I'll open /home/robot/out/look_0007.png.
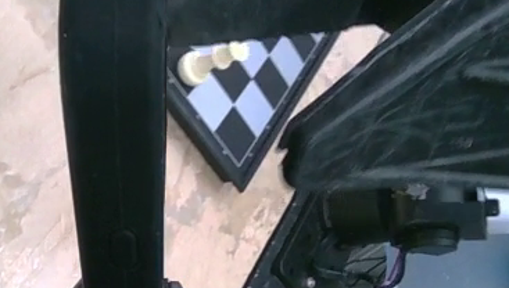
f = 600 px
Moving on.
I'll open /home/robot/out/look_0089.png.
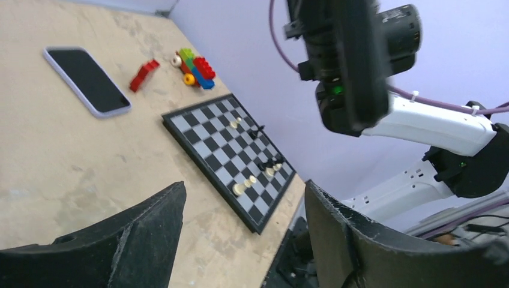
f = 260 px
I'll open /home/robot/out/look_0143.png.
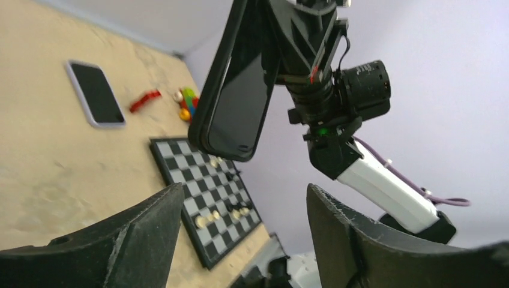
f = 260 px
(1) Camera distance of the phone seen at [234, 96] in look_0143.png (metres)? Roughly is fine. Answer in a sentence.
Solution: The camera is separated from the phone seen at [234, 96] in look_0143.png by 0.19m.
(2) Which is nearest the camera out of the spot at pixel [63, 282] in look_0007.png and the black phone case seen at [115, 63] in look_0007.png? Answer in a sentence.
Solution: Of the spot at pixel [63, 282] in look_0007.png and the black phone case seen at [115, 63] in look_0007.png, the one in front from the camera's view is the black phone case seen at [115, 63] in look_0007.png.
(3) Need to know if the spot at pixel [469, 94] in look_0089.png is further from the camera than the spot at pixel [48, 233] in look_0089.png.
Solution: Yes
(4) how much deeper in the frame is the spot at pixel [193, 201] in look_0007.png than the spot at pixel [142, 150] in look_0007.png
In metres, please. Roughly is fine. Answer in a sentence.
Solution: The spot at pixel [193, 201] in look_0007.png is farther from the camera than the spot at pixel [142, 150] in look_0007.png by 0.38m.
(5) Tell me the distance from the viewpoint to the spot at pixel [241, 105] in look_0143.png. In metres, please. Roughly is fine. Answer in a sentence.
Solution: The estimated depth of the spot at pixel [241, 105] in look_0143.png from the camera is 0.20m.
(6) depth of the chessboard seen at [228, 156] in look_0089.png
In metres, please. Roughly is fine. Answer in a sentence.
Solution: Measured from the camera, the chessboard seen at [228, 156] in look_0089.png is 0.60m away.
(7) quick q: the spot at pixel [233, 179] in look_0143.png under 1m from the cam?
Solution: Yes
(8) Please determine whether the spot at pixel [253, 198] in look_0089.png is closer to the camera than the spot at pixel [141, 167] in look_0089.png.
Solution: No
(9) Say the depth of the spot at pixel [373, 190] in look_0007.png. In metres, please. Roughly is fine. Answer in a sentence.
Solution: In camera coordinates, the spot at pixel [373, 190] in look_0007.png has a depth of 0.52m.
